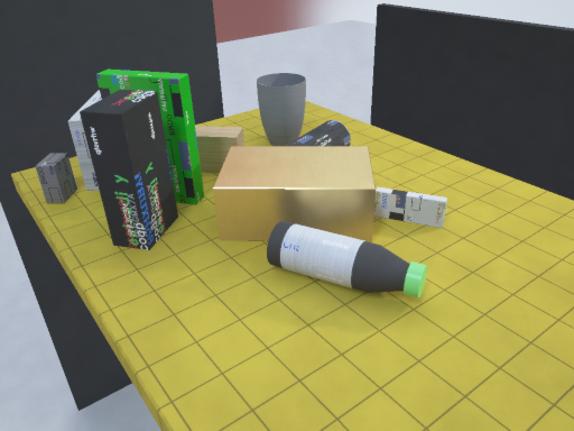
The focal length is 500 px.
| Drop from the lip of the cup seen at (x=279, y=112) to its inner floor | 96 millimetres |
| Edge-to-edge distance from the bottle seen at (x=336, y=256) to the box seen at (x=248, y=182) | 16 millimetres |
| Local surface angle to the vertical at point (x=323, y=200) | 0° |
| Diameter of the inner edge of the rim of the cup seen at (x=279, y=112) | 72 millimetres |
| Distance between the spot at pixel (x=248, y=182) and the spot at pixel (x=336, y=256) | 135 millimetres |
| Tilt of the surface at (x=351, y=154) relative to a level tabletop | 0° |
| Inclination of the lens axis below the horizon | 31° |
